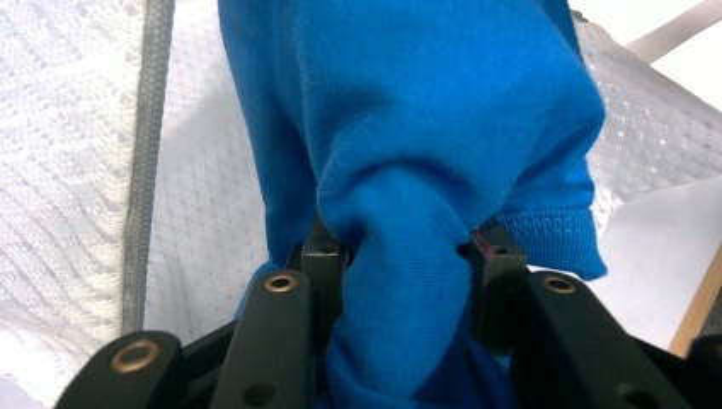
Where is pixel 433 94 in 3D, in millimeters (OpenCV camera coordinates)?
(14, -22, 73)

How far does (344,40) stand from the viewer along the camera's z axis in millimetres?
74

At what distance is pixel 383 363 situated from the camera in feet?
0.223

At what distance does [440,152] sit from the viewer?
74mm

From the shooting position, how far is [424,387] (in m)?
0.070

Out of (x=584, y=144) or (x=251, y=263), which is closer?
(x=584, y=144)

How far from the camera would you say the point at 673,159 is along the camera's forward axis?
0.139 meters

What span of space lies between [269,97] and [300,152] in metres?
0.016

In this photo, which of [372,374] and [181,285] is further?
[181,285]

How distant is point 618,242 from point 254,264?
18.8 centimetres

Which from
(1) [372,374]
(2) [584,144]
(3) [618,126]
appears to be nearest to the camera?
(1) [372,374]

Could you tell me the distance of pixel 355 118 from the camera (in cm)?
7.7

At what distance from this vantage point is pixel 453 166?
0.249ft

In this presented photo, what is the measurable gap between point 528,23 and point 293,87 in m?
0.052

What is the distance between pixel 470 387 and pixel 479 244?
29 millimetres

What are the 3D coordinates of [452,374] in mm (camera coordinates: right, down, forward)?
(18, 33, 73)

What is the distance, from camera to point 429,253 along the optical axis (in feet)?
0.235

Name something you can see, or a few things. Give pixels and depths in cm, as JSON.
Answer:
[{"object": "bunched blue garment", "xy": [409, 128], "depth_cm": 7.3}, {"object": "blue cloth", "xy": [409, 154], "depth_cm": 7.4}]
